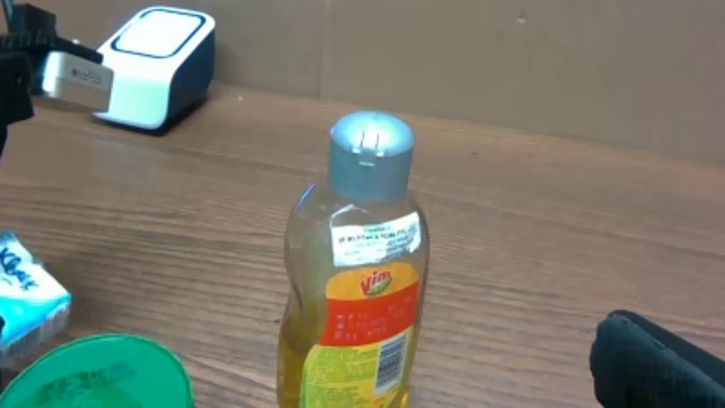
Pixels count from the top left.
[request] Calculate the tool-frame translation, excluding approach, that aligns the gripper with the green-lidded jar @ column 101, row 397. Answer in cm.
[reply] 7 centimeters left, 10 centimeters down
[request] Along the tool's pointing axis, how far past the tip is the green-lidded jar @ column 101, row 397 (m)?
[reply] 0.07 meters
